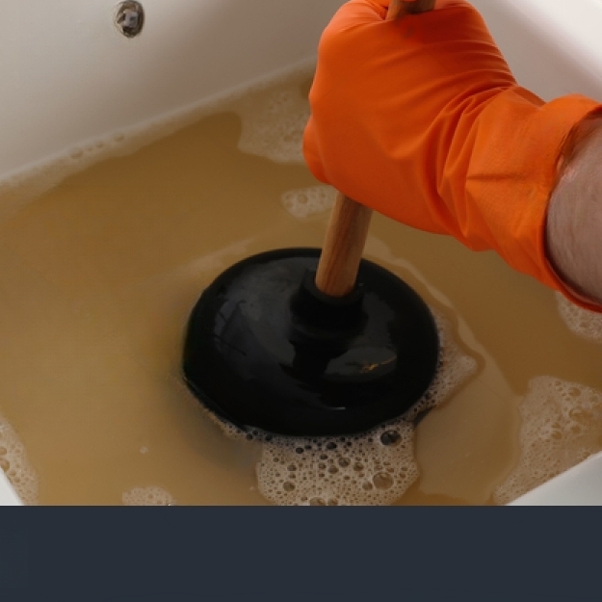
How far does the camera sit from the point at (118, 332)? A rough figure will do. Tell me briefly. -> About 112 cm.
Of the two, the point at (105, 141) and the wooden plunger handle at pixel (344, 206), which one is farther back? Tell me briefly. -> The point at (105, 141) lies farther out.
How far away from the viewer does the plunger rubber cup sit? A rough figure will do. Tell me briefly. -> 109 cm or so.
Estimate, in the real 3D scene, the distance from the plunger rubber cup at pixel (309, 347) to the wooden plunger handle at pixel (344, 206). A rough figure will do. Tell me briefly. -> Around 9 cm.
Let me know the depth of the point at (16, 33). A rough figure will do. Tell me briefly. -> It's 117 cm away.
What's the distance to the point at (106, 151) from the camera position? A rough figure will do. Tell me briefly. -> The depth is 123 cm.
